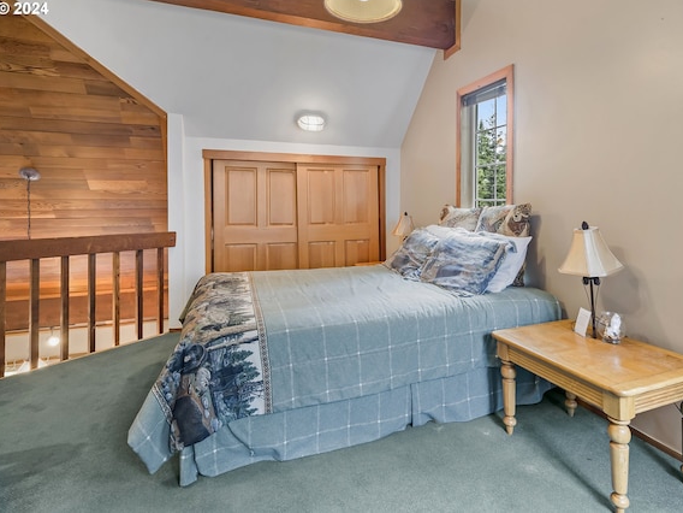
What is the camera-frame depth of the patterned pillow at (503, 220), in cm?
249.0
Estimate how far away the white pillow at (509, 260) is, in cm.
228.1
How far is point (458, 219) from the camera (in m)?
2.918
